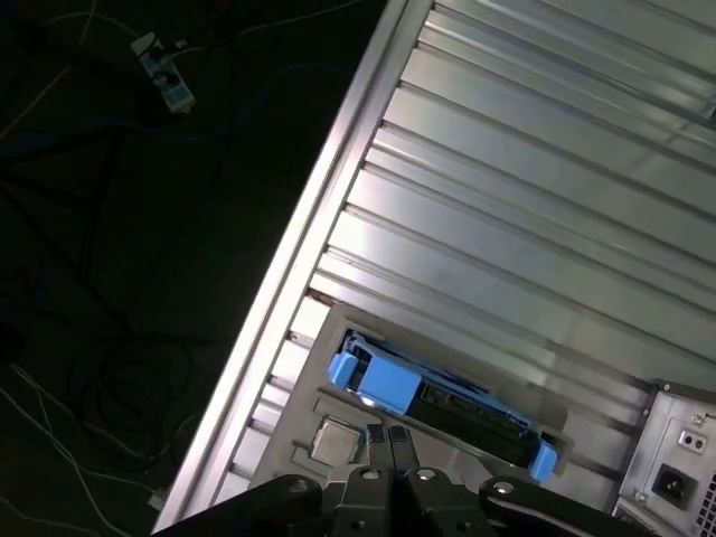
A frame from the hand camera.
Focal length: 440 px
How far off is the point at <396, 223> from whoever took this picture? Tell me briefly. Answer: Relative to the camera, the point at <396, 223> sits at a depth of 38.1 cm.
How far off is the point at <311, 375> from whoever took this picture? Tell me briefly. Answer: Relative to the camera, the point at <311, 375> sits at a depth of 36.5 cm.
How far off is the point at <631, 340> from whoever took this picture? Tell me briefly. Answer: Relative to the camera, the point at <631, 340> sits at a depth of 37.8 cm.
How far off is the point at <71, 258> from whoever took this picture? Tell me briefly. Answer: Relative to the camera, the point at <71, 258> sits at a depth of 118.5 cm.
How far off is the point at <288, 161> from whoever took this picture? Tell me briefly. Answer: Relative to the camera, the point at <288, 161> sits at a depth of 121.1 cm.
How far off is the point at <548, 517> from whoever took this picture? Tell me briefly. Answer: Relative to the camera, the point at <548, 517> sits at a depth of 9.6 cm.
